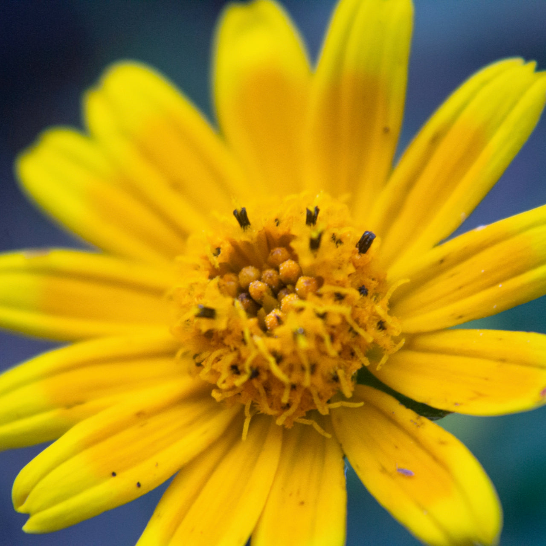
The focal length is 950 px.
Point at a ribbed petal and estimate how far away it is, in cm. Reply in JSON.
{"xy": [118, 455], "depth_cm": 4.1}
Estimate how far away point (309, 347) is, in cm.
3.9
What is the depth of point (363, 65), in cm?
4.5
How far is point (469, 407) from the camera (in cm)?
3.8
